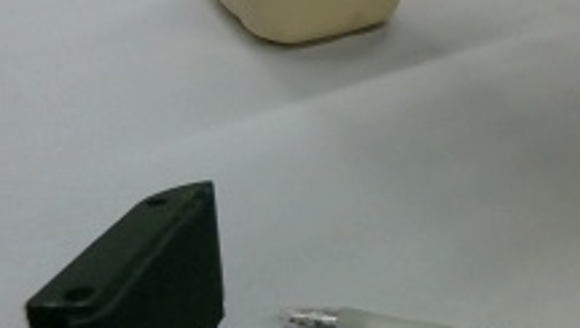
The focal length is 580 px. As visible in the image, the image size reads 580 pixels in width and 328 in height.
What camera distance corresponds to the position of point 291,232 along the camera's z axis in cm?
19.7

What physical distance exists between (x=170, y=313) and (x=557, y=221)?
0.546 feet

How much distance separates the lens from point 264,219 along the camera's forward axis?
7.95 inches

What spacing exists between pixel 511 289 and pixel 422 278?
3.0 cm

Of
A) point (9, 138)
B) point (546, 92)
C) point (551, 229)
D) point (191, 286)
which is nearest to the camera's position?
point (191, 286)

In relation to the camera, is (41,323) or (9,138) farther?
(9,138)

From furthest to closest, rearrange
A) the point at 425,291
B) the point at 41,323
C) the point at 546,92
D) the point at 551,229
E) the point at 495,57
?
the point at 495,57 → the point at 546,92 → the point at 551,229 → the point at 425,291 → the point at 41,323

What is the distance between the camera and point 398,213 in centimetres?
20.4

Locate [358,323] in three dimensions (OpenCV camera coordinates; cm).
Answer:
(1.9, 4.5, 16.2)

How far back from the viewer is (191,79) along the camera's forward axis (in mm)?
259

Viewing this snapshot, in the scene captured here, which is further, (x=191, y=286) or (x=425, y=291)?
(x=425, y=291)

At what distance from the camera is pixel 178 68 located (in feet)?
0.87

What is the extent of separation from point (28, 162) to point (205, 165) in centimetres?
5.9

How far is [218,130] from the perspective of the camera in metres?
0.23

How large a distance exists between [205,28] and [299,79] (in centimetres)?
5.8

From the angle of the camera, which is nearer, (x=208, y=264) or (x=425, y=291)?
(x=208, y=264)

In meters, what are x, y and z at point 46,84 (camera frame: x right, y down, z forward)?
(-0.094, -0.031, 0.252)

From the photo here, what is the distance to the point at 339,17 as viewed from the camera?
27.1cm

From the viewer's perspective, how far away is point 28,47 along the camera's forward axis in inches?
10.65

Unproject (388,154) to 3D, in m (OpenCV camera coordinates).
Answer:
(0.039, -0.004, 0.228)

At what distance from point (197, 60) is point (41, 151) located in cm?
7.7

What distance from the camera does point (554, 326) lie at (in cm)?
17.1

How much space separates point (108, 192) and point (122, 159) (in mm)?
16
